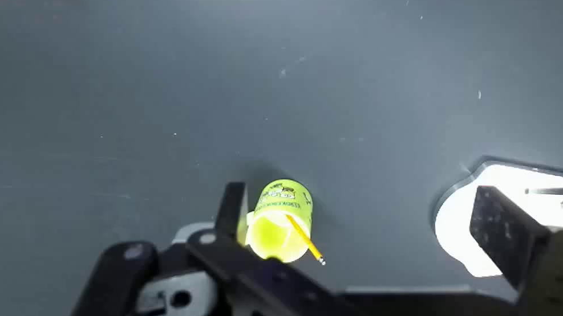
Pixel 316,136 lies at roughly 61.5 centimetres from the camera.
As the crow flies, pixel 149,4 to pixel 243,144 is 23.4 centimetres.
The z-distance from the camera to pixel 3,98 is 64.4 centimetres.
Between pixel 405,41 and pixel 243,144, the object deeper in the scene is pixel 243,144.
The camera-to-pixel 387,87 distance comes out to 57.6 centimetres.
